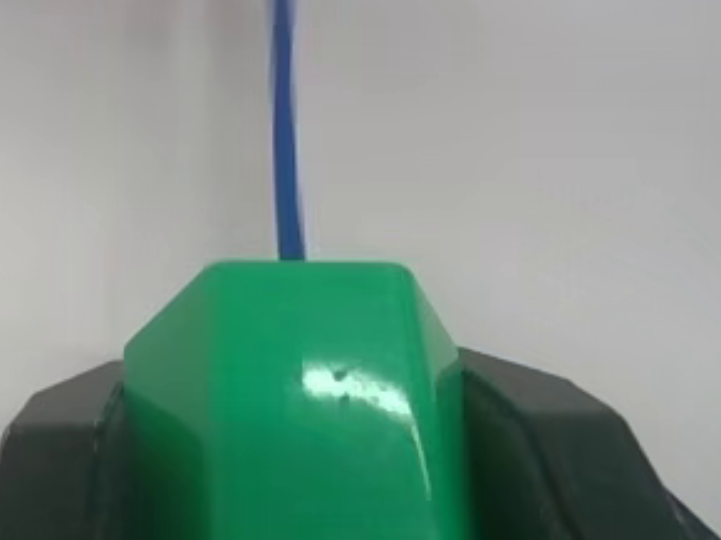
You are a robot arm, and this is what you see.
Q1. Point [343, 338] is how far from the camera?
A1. Point [343, 338] sits about 82 mm away.

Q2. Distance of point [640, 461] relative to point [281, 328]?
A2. Roughly 29 mm.

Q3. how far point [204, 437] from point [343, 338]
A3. My estimate is 15 mm.

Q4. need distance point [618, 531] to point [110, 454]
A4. About 37 mm apart.

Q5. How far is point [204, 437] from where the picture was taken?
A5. About 76 mm from the camera.

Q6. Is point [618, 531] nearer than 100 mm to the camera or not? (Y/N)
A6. Y.

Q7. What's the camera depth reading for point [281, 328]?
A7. Point [281, 328] sits about 82 mm away.

